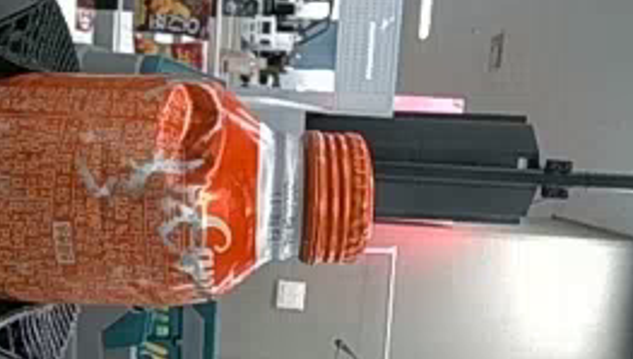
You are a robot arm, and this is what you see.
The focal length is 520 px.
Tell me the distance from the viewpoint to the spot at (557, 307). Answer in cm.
240.2 cm, roughly.
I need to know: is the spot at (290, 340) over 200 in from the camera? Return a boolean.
False
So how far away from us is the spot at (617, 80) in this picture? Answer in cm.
The spot at (617, 80) sits about 274.8 cm away.
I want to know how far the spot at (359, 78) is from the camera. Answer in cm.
170.3 cm from the camera.
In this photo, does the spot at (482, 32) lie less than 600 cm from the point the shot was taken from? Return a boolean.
True
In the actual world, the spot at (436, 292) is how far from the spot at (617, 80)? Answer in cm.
~144.3 cm
